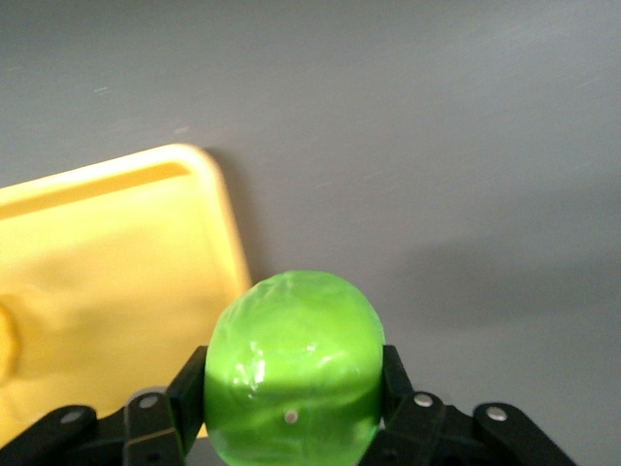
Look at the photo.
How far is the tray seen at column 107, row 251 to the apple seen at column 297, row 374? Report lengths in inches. 11.6 inches.
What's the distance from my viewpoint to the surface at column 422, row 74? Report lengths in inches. 11.5 inches.
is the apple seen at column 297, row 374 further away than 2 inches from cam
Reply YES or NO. YES.
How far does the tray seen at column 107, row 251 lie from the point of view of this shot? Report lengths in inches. 13.5 inches.
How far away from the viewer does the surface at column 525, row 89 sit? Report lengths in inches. 11.3 inches.
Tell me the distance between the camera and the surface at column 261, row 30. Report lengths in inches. 11.8 inches.
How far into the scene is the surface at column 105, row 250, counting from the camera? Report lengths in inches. 13.5 inches.
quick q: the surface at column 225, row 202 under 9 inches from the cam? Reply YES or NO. NO.
